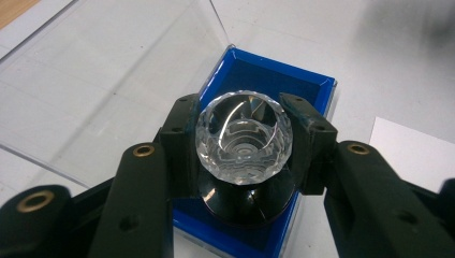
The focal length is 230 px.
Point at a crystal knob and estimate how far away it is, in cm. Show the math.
Location: (244, 131)
Edge pixels: (244, 90), (244, 184)
Size in the image = 184 - 90 = 94 px
Actual size ~ 4.0 cm
Depth = focal length * actual size / size in the image = 230 * 4.0 / 94 = 9.8 cm
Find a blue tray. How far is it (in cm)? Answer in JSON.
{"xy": [245, 71], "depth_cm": 17.2}
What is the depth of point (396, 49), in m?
0.198
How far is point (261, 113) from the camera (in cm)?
10.1
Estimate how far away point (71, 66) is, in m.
0.202
